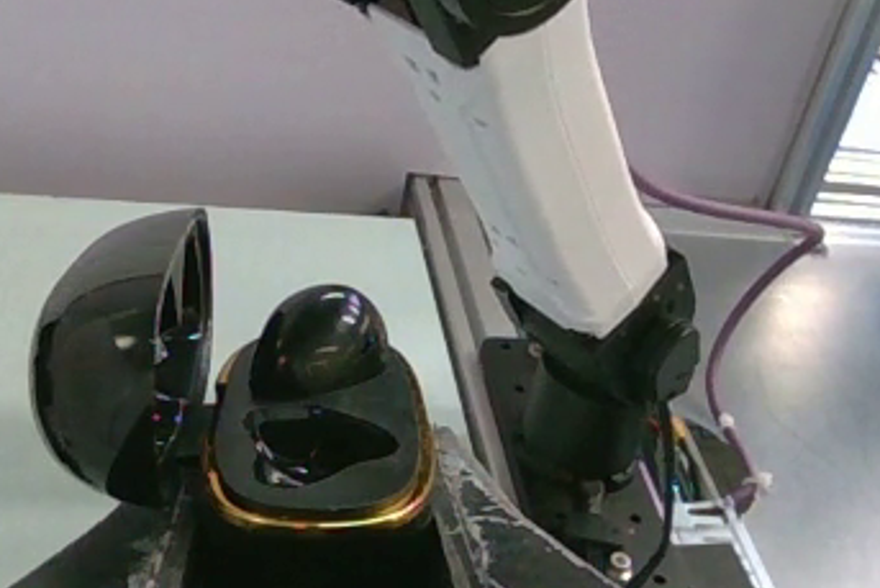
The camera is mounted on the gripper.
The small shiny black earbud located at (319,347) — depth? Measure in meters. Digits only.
0.121

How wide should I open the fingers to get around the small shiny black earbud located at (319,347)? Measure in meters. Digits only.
0.015

